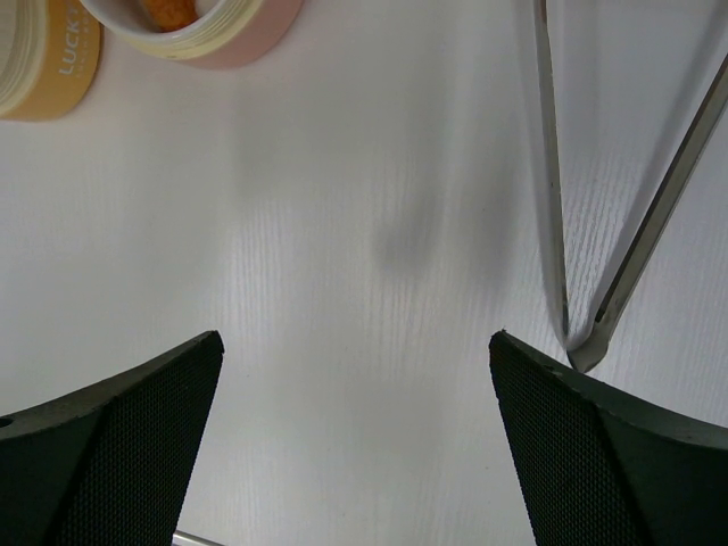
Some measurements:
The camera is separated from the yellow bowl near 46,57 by 9 inches.
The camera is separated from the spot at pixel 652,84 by 8 inches.
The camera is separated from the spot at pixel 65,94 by 10 inches.
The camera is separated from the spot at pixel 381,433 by 11 inches.
